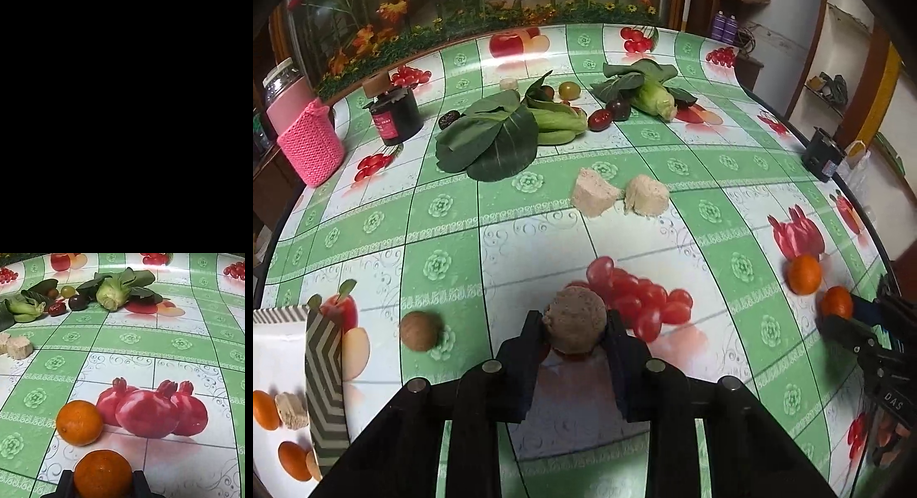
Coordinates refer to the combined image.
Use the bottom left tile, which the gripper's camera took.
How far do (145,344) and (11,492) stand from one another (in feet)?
0.63

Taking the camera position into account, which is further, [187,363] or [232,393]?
[187,363]

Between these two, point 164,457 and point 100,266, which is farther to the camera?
point 100,266

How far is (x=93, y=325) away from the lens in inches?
10.80

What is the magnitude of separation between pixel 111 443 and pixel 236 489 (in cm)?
9.2

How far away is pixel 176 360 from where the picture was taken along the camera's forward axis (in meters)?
0.21

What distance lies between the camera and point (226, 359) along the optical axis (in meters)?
0.22

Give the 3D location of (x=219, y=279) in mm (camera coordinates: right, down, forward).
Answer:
(207, -215, 399)

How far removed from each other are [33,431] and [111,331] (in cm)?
15.5

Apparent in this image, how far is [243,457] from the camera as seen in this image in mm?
131

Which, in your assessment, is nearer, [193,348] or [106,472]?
[106,472]

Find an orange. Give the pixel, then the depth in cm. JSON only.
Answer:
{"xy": [104, 478], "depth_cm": 9.6}

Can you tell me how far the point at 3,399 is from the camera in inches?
6.94

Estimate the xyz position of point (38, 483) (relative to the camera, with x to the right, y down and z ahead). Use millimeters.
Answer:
(-54, 68, 118)

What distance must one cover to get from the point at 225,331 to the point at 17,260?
1284 mm

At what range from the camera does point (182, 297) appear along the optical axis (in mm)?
362

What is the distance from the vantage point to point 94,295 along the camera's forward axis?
1.050 feet

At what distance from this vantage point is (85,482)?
0.10 m
